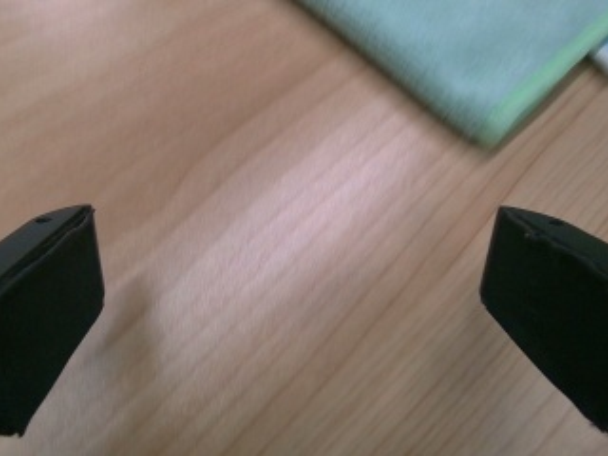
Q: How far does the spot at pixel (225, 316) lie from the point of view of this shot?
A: Approx. 10.7 cm.
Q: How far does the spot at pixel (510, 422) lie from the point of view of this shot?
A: Approx. 10.5 cm.
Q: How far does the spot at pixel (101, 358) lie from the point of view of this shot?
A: Approx. 9.9 cm.
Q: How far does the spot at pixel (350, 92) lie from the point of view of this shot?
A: Approx. 14.2 cm.
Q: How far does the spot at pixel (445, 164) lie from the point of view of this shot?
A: Approx. 13.4 cm.
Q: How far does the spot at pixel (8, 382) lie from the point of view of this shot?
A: Approx. 5.7 cm.
